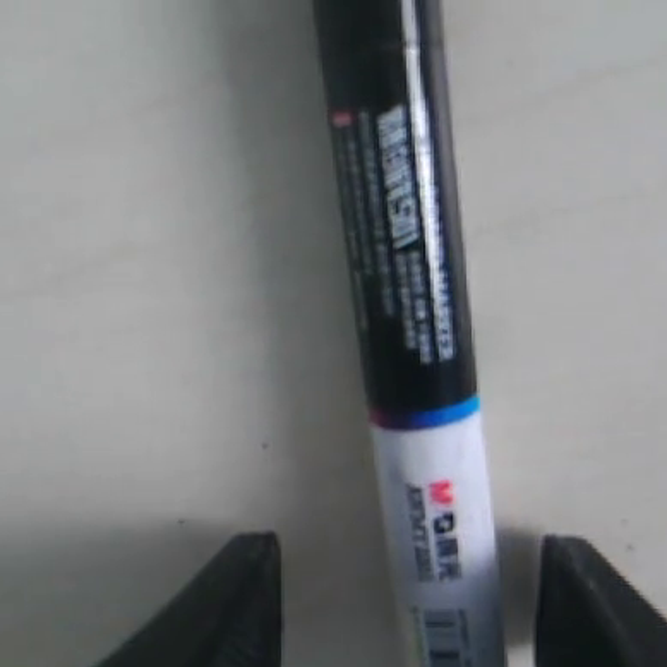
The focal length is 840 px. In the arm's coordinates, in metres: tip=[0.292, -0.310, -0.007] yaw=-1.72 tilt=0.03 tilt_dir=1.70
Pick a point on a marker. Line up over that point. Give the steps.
Marker: at (422, 376)
Spot straight below the gripper: (420, 598)
Offset right in the image ~ -0.001 m
Offset up in the image ~ 0.037 m
Image right, in the arm's axes = (cos(yaw), sin(yaw)) = (cos(-1.72), sin(-1.72)) = (-0.149, -0.989)
Image up, in the arm's axes = (-sin(yaw), cos(yaw)) = (0.989, -0.149)
Move = offset right * image right + offset up * image up = -0.001 * (-0.149, -0.989) + 0.037 * (0.989, -0.149) = (0.037, -0.005) m
New position = tip + move = (0.292, -0.310) + (0.037, -0.005) = (0.329, -0.315) m
Length of the move = sqrt(0.037**2 + (-0.005)**2) = 0.037 m
Lined up to begin with (within 0.02 m)? 0.037 >= 0.02, so no
